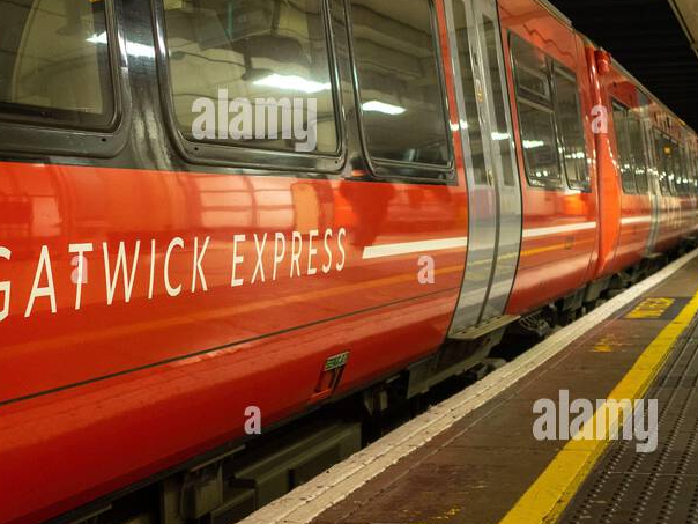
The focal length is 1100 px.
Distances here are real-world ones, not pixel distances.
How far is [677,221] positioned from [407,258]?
560 inches

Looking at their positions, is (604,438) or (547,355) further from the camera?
(547,355)

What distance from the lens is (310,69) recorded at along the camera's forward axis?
3.93 metres

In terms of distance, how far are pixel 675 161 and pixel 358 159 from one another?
15545mm

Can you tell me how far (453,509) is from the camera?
3.54 meters

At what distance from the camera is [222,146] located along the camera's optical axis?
10.5 feet

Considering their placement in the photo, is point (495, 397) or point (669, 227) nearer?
point (495, 397)

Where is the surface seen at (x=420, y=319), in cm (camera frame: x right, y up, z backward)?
(31, -25, -494)

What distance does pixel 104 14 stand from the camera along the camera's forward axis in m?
2.73

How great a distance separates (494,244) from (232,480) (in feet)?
9.00

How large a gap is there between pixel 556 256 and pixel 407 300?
3408 mm

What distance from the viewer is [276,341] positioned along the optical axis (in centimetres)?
351

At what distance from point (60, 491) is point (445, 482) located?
166cm

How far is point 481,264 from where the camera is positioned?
19.3ft

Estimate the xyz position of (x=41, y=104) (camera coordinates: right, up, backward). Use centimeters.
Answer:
(-71, 36, -247)

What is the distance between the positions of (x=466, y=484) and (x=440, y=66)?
2356 mm

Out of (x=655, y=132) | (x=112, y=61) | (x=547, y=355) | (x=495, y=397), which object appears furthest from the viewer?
(x=655, y=132)

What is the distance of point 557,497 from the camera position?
367cm

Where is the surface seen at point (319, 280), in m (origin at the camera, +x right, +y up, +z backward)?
(-0.10, -0.06, -3.77)

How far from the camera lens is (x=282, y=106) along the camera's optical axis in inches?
146

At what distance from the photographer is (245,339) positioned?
10.8ft

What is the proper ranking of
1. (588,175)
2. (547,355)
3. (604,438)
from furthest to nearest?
1. (588,175)
2. (547,355)
3. (604,438)
